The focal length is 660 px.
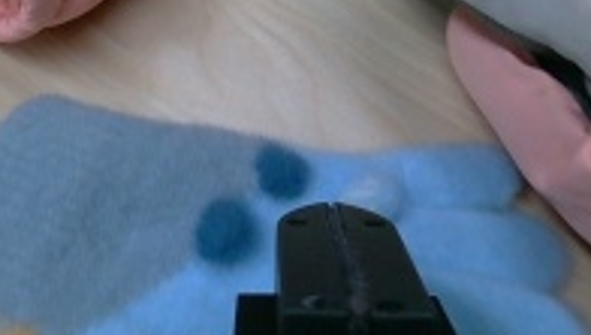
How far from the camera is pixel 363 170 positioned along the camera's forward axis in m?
0.153

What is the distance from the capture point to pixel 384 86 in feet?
0.567

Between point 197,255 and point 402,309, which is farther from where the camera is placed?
point 197,255

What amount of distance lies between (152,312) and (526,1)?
0.311ft

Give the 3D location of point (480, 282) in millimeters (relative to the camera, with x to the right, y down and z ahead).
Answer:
(38, 24, 136)

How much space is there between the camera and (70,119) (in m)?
0.152

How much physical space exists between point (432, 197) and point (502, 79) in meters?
0.030

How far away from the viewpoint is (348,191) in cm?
14.8

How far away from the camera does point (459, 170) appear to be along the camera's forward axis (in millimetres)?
154

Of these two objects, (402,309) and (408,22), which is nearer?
(402,309)

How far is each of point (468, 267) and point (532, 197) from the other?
0.089 ft

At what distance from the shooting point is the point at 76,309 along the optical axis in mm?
136

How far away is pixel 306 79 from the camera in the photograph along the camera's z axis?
175mm

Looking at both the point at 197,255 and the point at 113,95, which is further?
the point at 113,95

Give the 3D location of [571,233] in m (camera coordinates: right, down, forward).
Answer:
(0.061, 0.015, 0.149)

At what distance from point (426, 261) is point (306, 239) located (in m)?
0.056

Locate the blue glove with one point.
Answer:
(230,255)

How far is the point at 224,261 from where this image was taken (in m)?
0.137
